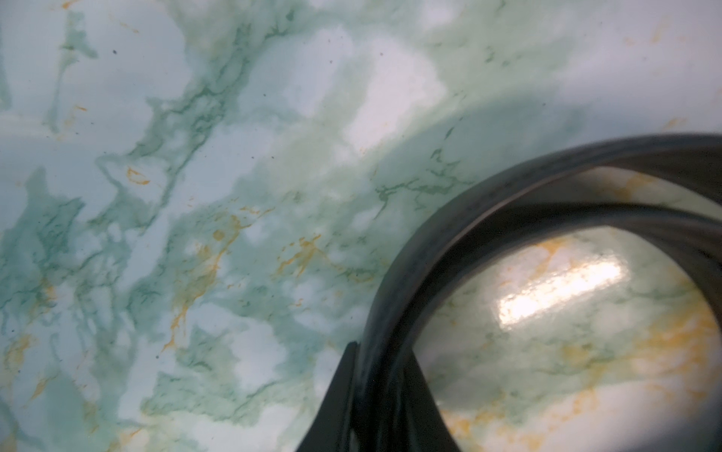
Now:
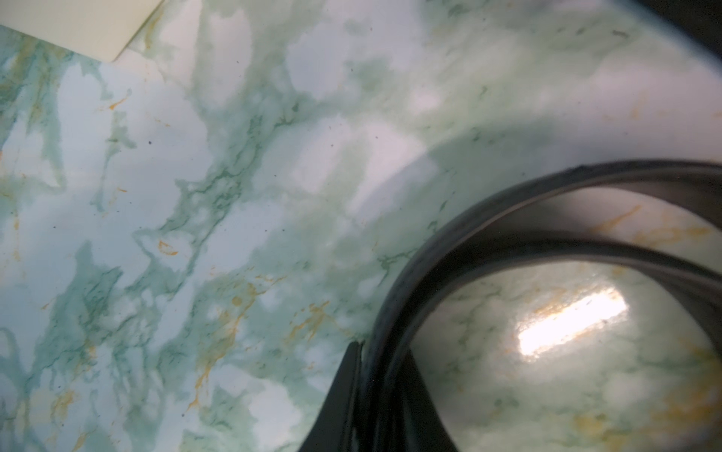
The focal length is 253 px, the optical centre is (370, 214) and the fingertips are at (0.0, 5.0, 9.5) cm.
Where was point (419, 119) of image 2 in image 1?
[430, 34]
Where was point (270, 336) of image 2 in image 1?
[256, 272]
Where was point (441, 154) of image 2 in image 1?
[451, 76]
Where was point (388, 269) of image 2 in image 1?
[386, 201]
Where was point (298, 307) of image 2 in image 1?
[287, 241]
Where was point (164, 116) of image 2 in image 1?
[132, 19]
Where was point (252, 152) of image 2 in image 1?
[239, 67]
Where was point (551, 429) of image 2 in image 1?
[539, 359]
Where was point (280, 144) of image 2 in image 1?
[271, 59]
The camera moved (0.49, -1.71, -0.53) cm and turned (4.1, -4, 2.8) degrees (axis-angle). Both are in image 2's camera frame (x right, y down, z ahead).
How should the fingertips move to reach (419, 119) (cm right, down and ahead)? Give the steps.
Same point in image 1: (430, 34)
Lens distortion: small
Without the rotation = (430, 34) rotated by (-4.1, 4, -2.8) degrees = (437, 54)
Shift in y = 54 − 119 = -65 px
Pixels from centre = 54 − 214 = -160 px
Depth = (focal length × move down − pixels from centre × move ahead) ÷ shift = (253 × (-1.71) − (-160) × (-0.53)) ÷ (-65) = (-432.63 − 84.8) ÷ (-65) = -517.43 ÷ (-65) = 8.0 cm
Right of the camera ≈ 1.5 cm
Down from the camera ≈ -2.8 cm
From the fingertips = (right, down, depth) − fingertips = (1.5, -2.8, 8.0) − (0.0, 5.0, 9.5) = (1.5, -7.8, -1.5) cm
Would closing now pinch that exact spot? no
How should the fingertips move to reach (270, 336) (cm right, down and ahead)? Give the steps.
Same point in image 1: (256, 272)
Lens distortion: small, but non-square pixels can throw off triangulation
Depth ≈ 10.6 cm
Right of the camera ≈ -4.2 cm
Down from the camera ≈ 4.8 cm
From the fingertips = (right, down, depth) − fingertips = (-4.2, 4.8, 10.6) − (0.0, 5.0, 9.5) = (-4.2, -0.2, 1.1) cm
Would closing now pinch that exact spot? maybe
